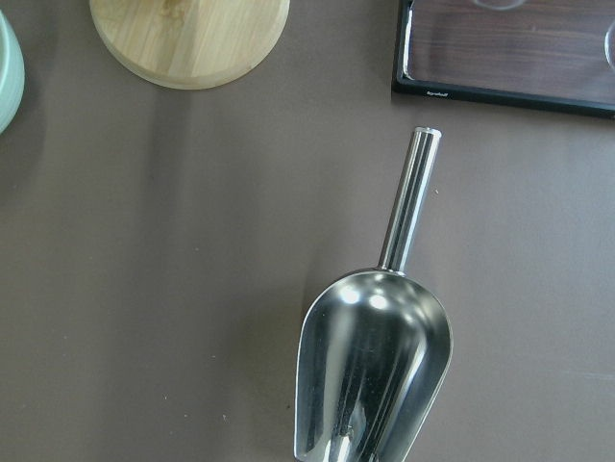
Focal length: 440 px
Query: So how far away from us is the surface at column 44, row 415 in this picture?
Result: The camera is 12.2 in from the surface at column 44, row 415.
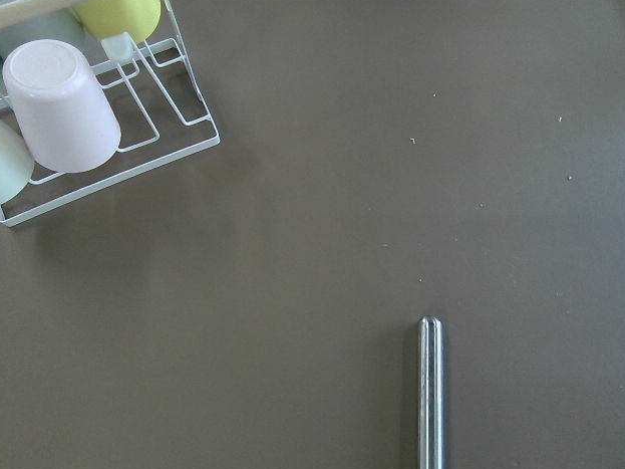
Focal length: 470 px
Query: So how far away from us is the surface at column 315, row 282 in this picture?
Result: The camera is 18.3 in from the surface at column 315, row 282.
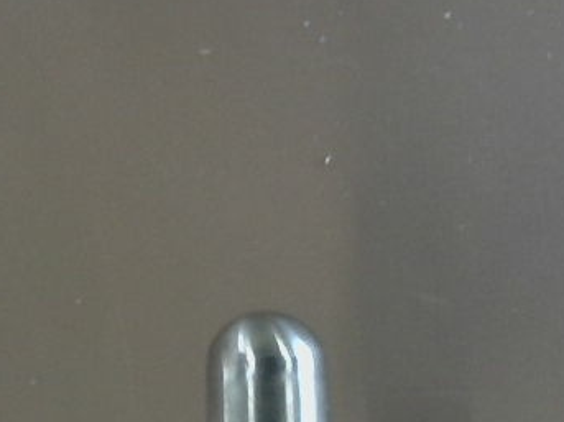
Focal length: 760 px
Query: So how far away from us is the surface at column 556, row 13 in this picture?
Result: The camera is 9.6 in from the surface at column 556, row 13.
